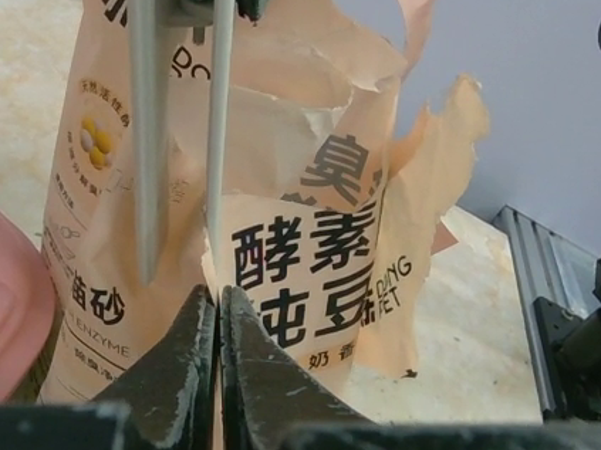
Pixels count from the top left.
nearer of the spot at (x=563, y=443) and the spot at (x=43, y=128): spot at (x=563, y=443)
the spot at (x=249, y=9) distance to camera (mm): 128
range to the spot at (x=539, y=260) (mm): 831
the spot at (x=137, y=376) observed depth (mm): 88
